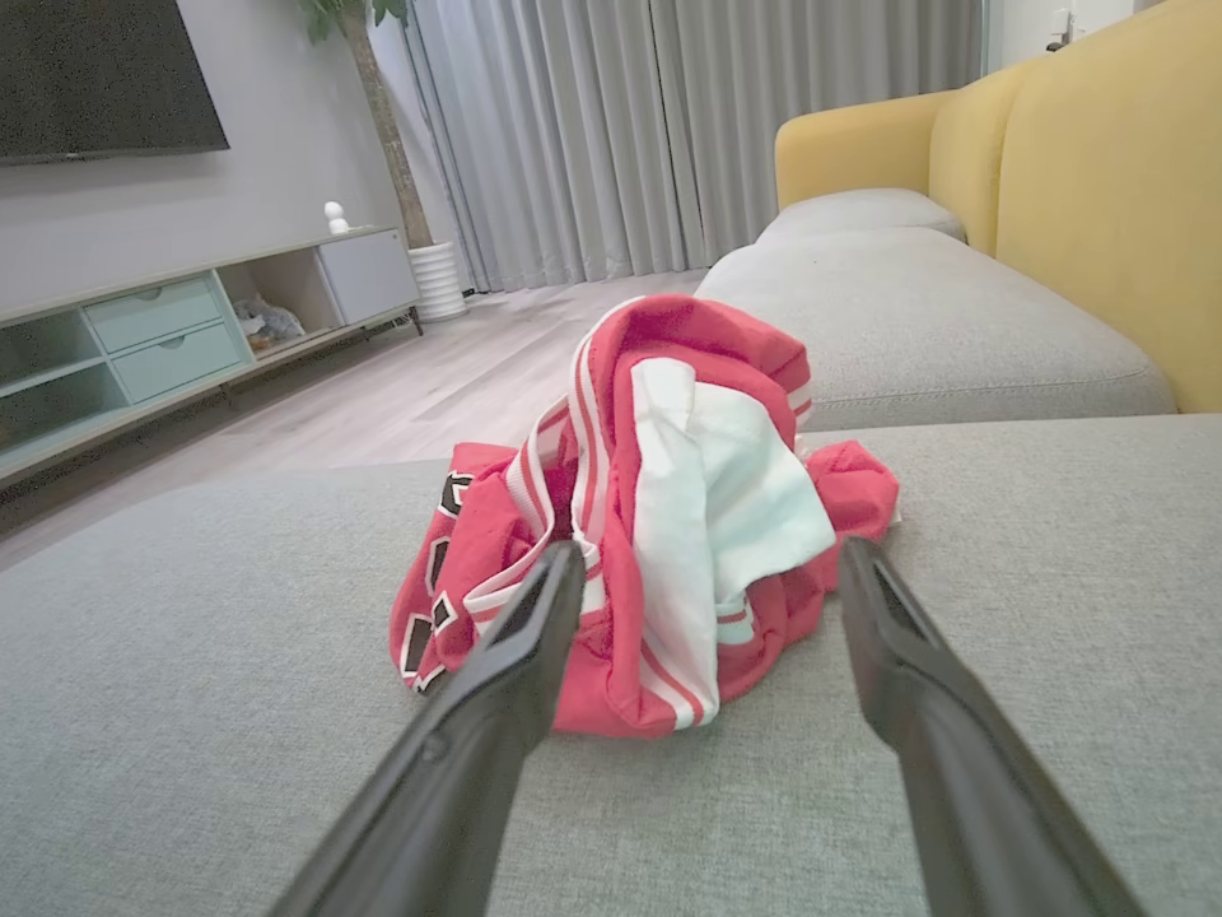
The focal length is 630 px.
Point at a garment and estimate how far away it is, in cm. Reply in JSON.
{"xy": [653, 473], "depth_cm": 19.9}
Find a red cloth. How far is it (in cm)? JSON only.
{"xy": [533, 494], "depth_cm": 24.1}
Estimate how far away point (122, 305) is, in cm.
176.0
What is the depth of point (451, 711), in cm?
7.2
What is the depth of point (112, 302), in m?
1.729
